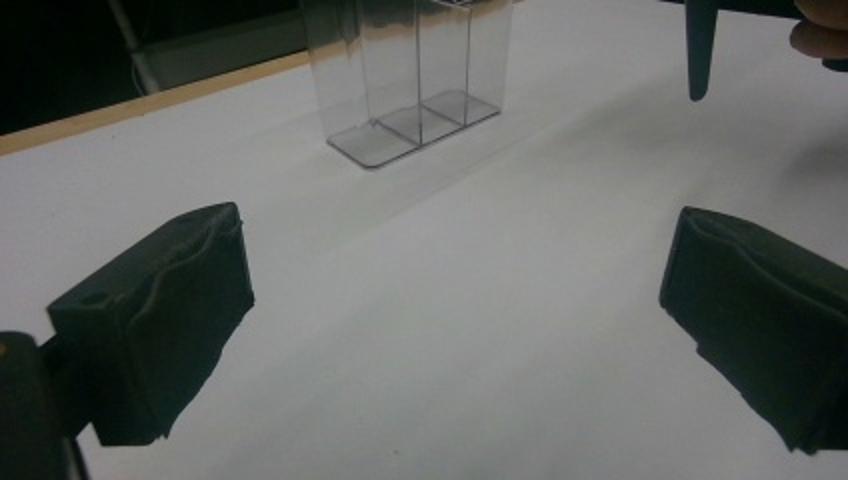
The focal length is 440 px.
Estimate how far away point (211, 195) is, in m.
0.266
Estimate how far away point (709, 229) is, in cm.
7.6
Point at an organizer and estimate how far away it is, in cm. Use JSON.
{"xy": [407, 55], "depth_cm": 25.0}
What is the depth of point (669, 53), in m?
0.436
